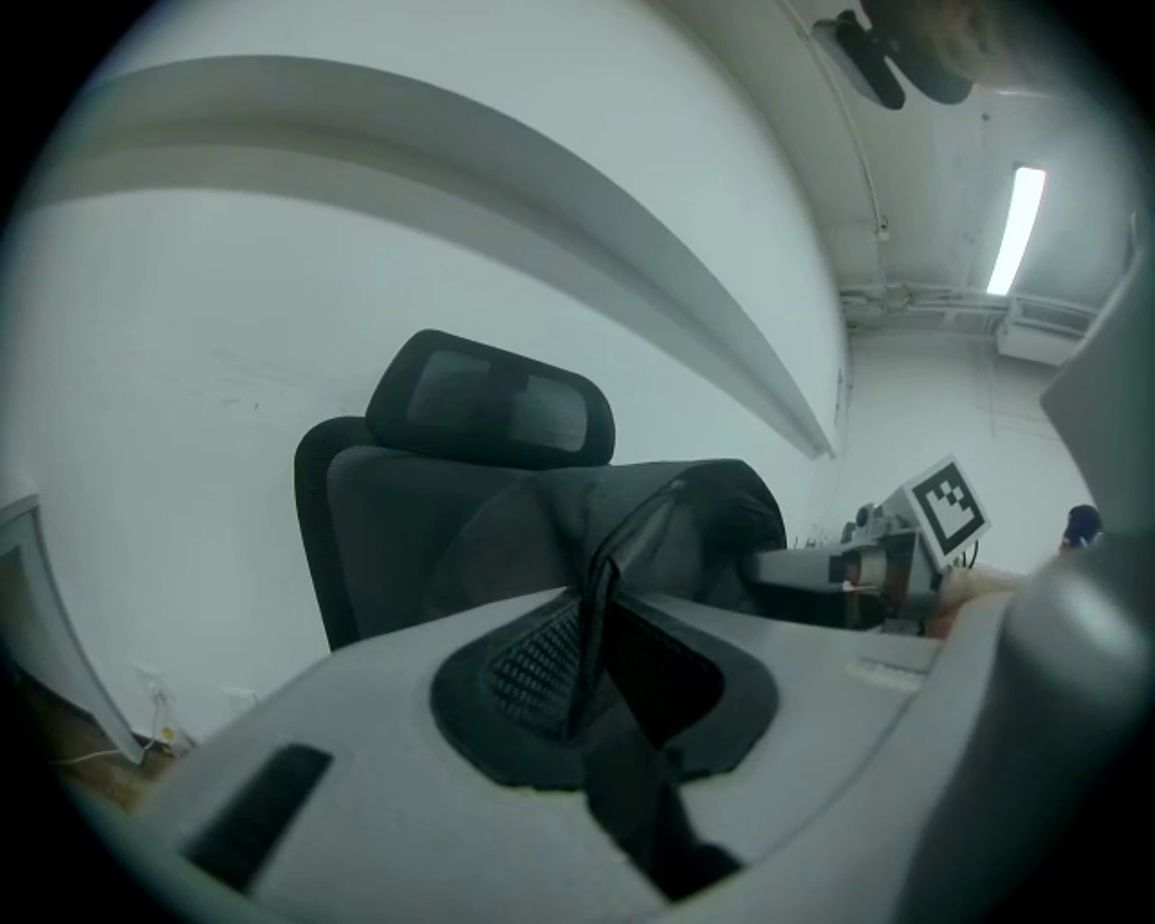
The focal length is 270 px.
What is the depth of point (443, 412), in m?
0.348
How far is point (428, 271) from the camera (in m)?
0.350
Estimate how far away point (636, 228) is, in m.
0.427
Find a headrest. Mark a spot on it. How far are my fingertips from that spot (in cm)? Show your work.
Where the fingertips would meet: pixel (599, 585), depth ~ 11.0 cm
Headrest: pixel (489, 403), depth ~ 39.4 cm
Ahead = object depth - fingertip depth = 39.4 - 11.0 = 28.4 cm
Right of the fingertips ~ -14.4 cm
Down from the fingertips ~ -14.0 cm
Distance = sqrt(ahead**2 + right**2 + down**2) = sqrt(28.4**2 + (-14.4)**2 + (-14.0)**2) = 34.8 cm
